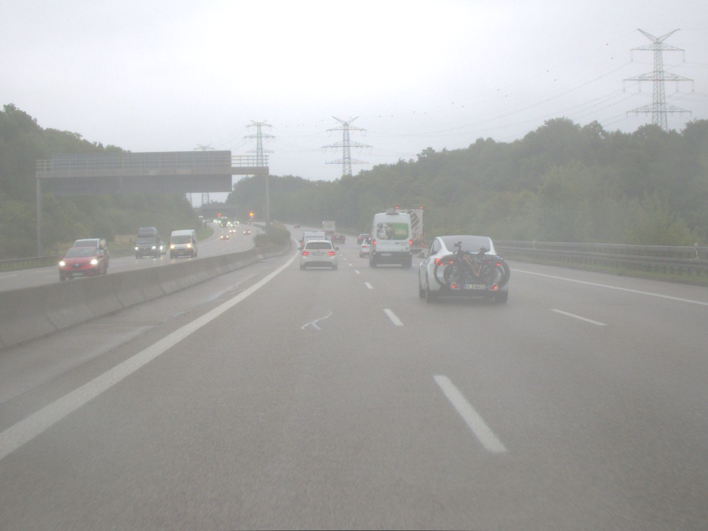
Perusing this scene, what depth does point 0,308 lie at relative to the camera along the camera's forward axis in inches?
816

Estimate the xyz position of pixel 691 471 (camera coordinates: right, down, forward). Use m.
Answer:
(2.23, 1.35, 10.04)

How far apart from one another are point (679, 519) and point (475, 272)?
25.2m

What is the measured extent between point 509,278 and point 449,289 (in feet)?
4.49

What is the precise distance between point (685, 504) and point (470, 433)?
3362 millimetres

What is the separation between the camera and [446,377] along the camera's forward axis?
54.6 ft

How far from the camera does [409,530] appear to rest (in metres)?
7.99

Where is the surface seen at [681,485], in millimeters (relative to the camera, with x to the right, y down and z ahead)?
(2019, 1346, 9370)

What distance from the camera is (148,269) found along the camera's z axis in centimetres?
3590

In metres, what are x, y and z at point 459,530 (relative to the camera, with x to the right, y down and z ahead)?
(0.55, 1.38, 7.92)

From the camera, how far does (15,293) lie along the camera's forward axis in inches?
852

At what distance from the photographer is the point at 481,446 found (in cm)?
1112

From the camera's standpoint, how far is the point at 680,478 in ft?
31.9

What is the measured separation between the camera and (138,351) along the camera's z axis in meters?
20.2

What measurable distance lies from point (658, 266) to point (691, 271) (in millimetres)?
6430

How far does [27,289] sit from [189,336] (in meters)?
2.63

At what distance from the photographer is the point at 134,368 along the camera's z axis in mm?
17701

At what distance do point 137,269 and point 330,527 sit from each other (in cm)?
2708
